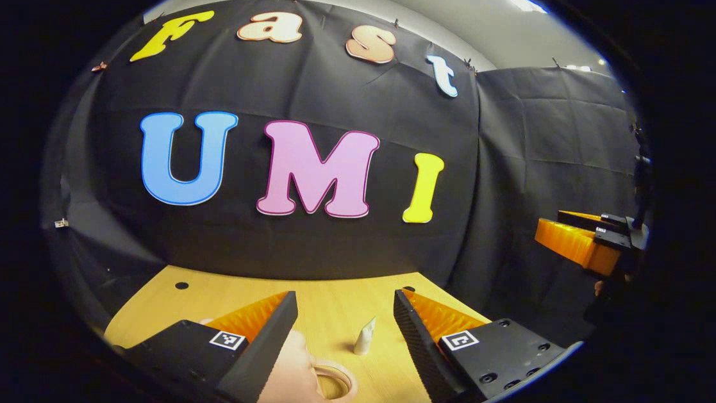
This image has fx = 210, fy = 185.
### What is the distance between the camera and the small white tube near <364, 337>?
It's about 342 mm away.

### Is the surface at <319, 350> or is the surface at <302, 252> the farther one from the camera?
The surface at <302, 252>, by depth.

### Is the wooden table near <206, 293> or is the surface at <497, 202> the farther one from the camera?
I think the surface at <497, 202>.

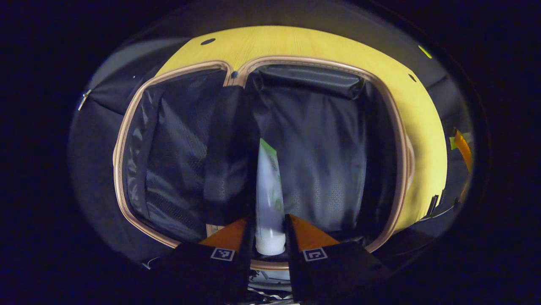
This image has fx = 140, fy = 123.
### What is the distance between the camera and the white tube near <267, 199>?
It's about 126 mm away.

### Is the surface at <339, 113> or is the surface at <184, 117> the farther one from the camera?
The surface at <339, 113>, by depth.

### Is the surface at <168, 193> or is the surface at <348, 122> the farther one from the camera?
I think the surface at <348, 122>.

